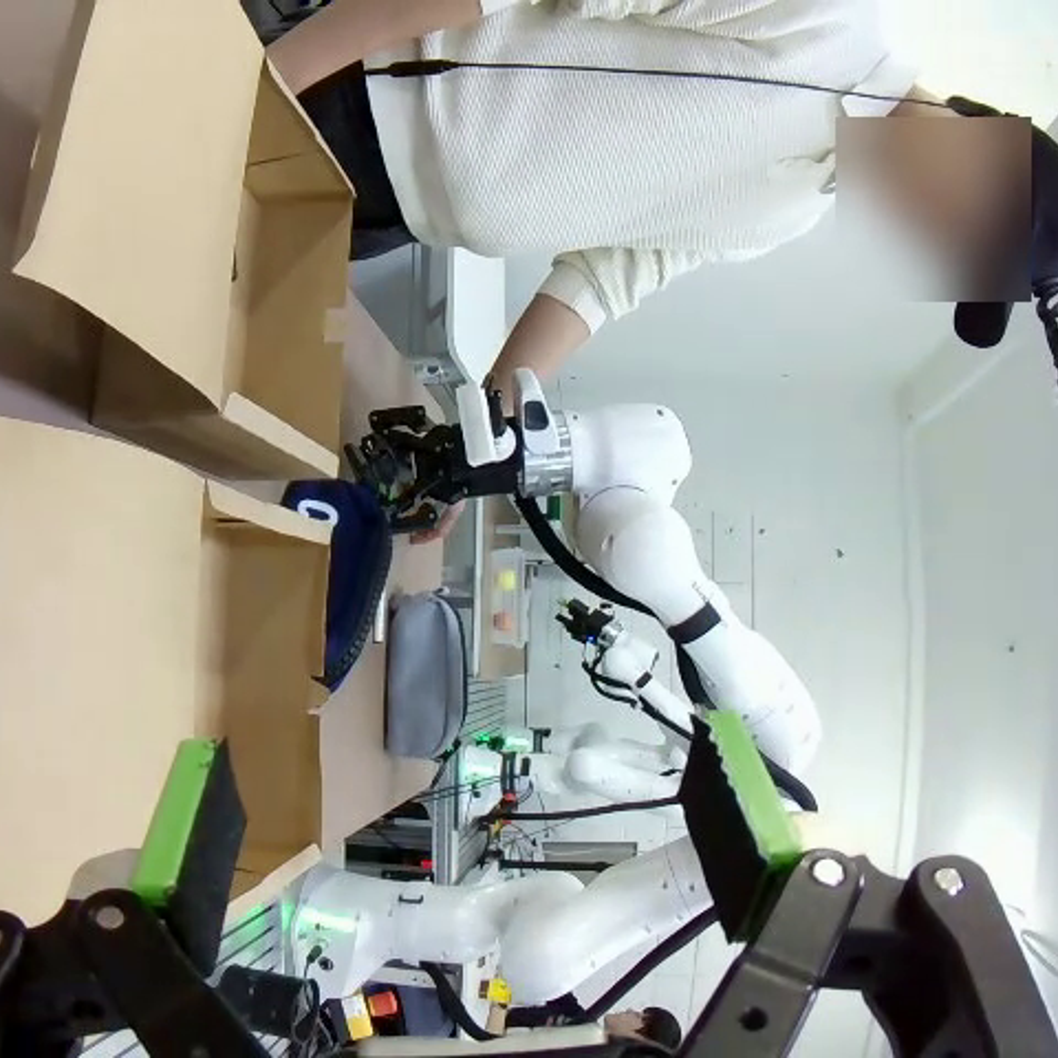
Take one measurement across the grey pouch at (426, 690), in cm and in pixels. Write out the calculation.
Physical span ≈ 20.8 cm
Edge pixels: (426, 594), (426, 757)
Span in pixels = 757 − 594 = 163 px
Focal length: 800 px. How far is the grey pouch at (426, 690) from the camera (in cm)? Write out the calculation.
Distance from the camera = focal length × physical span ÷ span in pixels = 800 × 20.8 ÷ 163 = 102.1 cm
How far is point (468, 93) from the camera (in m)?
0.710
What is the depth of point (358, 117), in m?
0.773
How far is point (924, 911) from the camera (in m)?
0.082
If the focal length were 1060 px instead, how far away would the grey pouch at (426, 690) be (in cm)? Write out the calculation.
Distance from the camera = focal length × physical span ÷ span in pixels = 1060 × 20.8 ÷ 163 = 135.3 cm
